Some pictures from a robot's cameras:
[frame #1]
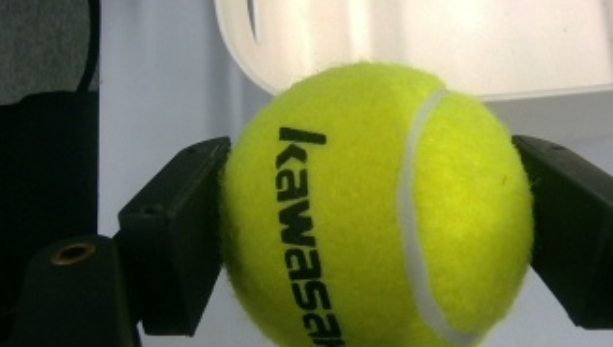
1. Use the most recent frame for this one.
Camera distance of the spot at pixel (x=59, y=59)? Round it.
104 centimeters
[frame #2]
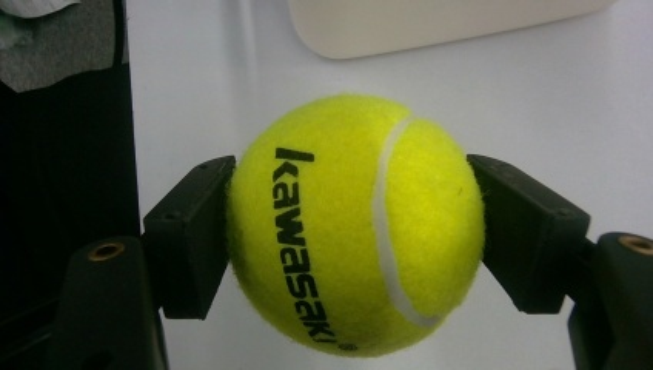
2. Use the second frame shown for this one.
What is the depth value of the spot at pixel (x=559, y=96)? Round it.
24 centimeters
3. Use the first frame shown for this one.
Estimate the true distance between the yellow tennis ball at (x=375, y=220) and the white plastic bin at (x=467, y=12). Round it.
25 centimeters
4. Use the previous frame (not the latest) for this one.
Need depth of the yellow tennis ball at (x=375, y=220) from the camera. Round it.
7 centimeters
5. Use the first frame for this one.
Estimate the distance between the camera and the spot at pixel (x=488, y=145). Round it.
8 centimeters
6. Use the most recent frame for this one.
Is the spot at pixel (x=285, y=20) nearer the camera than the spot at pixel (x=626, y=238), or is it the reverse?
the spot at pixel (x=626, y=238)
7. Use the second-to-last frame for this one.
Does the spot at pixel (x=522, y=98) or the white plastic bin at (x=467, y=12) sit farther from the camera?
the white plastic bin at (x=467, y=12)
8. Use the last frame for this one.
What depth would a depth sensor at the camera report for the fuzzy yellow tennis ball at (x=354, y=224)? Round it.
7 centimeters
